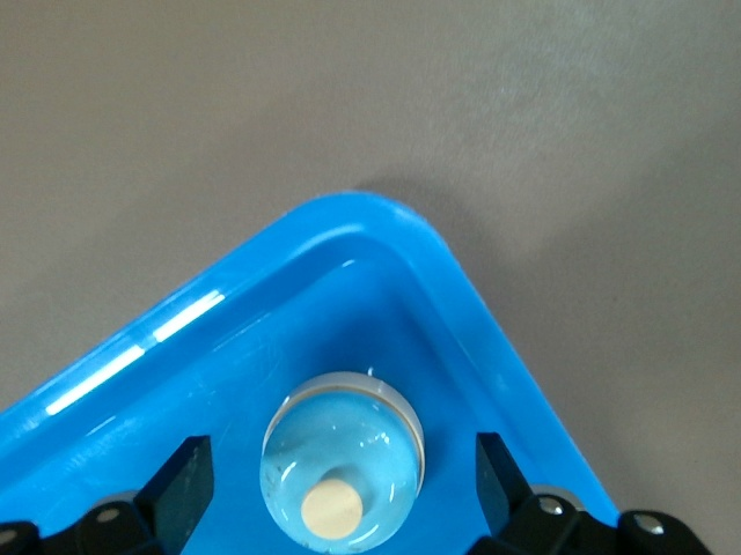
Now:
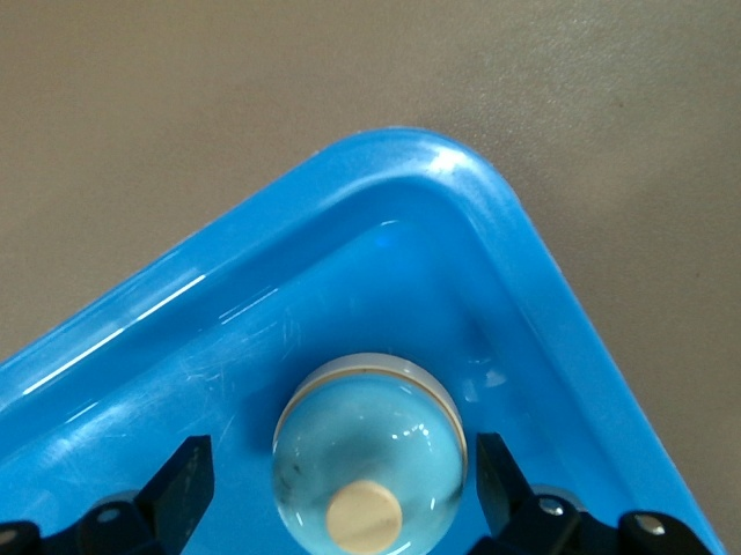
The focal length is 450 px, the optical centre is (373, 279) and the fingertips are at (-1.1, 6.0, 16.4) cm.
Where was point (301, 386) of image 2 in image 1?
[286, 400]
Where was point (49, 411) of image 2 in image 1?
[73, 426]
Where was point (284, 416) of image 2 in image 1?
[272, 425]
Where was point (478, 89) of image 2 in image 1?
[424, 148]
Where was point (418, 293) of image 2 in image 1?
[379, 320]
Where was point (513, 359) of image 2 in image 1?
[458, 375]
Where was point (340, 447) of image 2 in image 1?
[315, 452]
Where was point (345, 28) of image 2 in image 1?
[311, 99]
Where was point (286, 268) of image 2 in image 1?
[271, 301]
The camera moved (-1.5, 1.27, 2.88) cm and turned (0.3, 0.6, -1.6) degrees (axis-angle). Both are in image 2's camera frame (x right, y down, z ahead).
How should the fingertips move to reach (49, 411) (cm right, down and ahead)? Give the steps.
Match in image 1: (73, 426)
Lens distortion: small, but there's too little parallax to triangulate reliably
Depth: about 14.6 cm
Right of the camera: about -10.7 cm
Down from the camera: about 4.3 cm
From the fingertips = (right, down, depth) - fingertips = (-10.7, 4.3, 14.6) - (-1.1, 6.0, 16.4) = (-9.6, -1.7, -1.8) cm
Between the fingers? no
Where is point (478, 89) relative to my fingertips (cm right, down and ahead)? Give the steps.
Match in image 1: (424, 148)
Lens distortion: small
Without the rotation = (424, 148) rotated by (-0.3, -0.6, 1.6) degrees = (423, 152)
Disparity in y = 152 - 89 = 63 px
Pixels from centre = 152 - 279 = -127 px
Depth = (focal length * move down - pixels from centre * move ahead) / disparity = (450 * 1.27 - (-127) * 2.88) / 63 = (571.5 - (-365.76)) / 63 = 937.26 / 63 = 14.9 cm
Right of the camera = (x - centre x) * depth / focal length = (478 - 373) * 14.9 / 450 = 3.5 cm
Down from the camera = (y - centre y) * depth / focal length = (89 - 279) * 14.9 / 450 = -6.3 cm
From the fingertips = (right, down, depth) - fingertips = (3.5, -6.3, 14.9) - (-1.1, 6.0, 16.4) = (4.6, -12.3, -1.5) cm
Between the fingers? no
